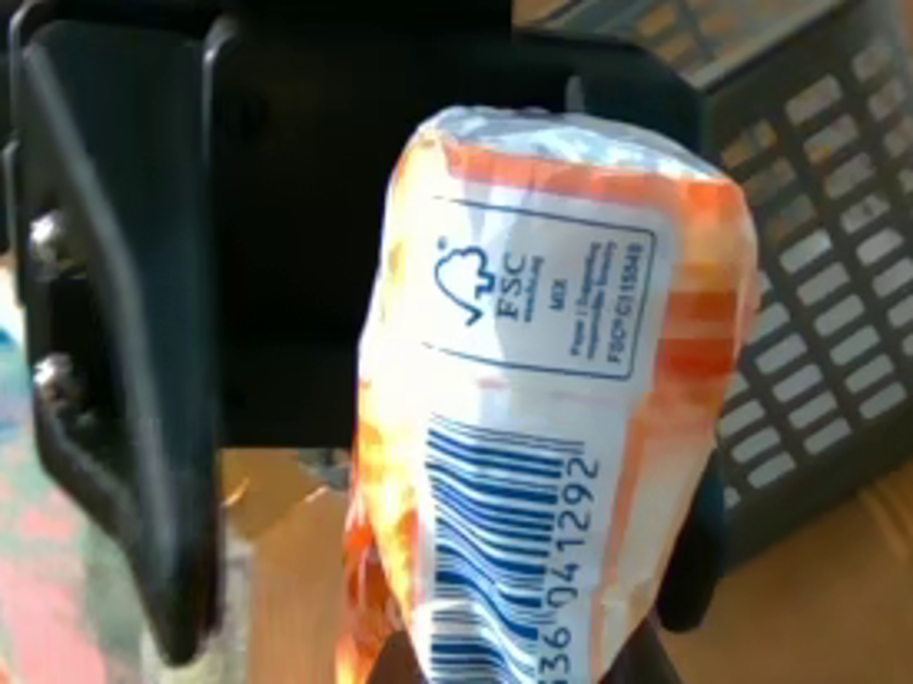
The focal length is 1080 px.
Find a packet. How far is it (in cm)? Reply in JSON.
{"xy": [559, 320], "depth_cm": 7.2}
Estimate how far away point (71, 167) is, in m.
0.125
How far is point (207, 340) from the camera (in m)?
0.112
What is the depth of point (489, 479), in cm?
7.5
